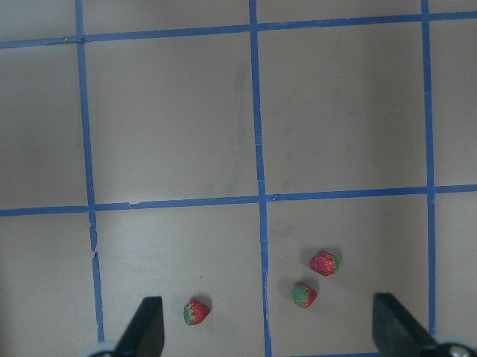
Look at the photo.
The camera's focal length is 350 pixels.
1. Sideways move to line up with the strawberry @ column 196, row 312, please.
7.5 centimeters left
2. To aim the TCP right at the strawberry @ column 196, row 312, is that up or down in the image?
down
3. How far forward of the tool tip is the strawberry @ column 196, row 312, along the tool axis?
30.0 centimeters
